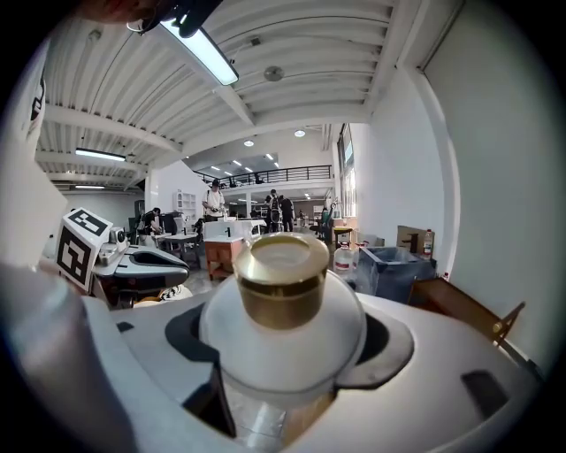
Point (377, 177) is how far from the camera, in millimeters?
1872 millimeters

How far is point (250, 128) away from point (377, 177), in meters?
2.302 meters

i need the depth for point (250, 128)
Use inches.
79.4 inches

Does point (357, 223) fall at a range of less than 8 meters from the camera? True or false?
true

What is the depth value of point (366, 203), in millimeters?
2475 millimeters

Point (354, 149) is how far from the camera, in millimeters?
2856 millimeters

